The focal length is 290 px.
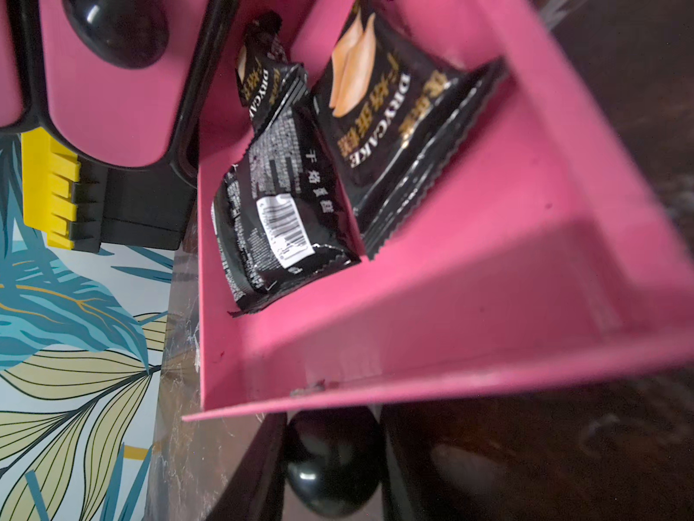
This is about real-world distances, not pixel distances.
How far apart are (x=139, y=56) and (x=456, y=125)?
110mm

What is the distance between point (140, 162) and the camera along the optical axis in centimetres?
16.5

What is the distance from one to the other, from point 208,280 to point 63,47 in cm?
11.1

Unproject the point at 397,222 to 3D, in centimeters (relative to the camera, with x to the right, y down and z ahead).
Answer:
(1.4, -1.0, 8.1)

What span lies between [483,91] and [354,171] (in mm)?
39

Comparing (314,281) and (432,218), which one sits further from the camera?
(314,281)

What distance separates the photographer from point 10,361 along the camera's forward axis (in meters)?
0.40

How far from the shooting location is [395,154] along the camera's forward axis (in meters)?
0.08

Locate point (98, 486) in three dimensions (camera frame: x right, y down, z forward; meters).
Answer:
(-0.387, 0.327, 0.437)

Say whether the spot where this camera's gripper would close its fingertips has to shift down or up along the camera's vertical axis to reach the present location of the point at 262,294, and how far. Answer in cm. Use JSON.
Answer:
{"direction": "up", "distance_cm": 3.6}

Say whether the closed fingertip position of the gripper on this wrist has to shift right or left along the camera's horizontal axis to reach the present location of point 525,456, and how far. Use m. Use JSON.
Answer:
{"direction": "right", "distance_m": 0.046}

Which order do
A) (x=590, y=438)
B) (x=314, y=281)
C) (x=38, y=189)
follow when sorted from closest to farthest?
(x=590, y=438), (x=314, y=281), (x=38, y=189)

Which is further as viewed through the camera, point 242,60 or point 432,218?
point 242,60

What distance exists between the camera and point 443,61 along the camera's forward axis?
0.227 ft

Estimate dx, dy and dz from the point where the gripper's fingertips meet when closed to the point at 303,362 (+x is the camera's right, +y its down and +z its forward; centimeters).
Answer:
(-1.4, -0.9, 2.9)

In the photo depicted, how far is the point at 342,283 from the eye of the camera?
4.44 inches

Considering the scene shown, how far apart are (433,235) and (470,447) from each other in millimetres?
54

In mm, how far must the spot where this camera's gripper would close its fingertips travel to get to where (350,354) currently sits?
21

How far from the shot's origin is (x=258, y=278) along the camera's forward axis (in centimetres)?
12.1

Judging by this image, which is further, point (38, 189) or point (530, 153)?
point (38, 189)

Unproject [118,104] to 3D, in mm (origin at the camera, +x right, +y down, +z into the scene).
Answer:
(-111, -70, 135)

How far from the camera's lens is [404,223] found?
0.09 m

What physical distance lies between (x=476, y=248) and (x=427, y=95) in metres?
0.04

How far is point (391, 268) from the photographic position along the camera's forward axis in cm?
9.7

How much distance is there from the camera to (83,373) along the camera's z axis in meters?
0.45

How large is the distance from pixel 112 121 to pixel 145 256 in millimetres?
488

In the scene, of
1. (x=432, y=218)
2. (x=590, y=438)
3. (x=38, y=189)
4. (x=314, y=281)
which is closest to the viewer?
(x=590, y=438)
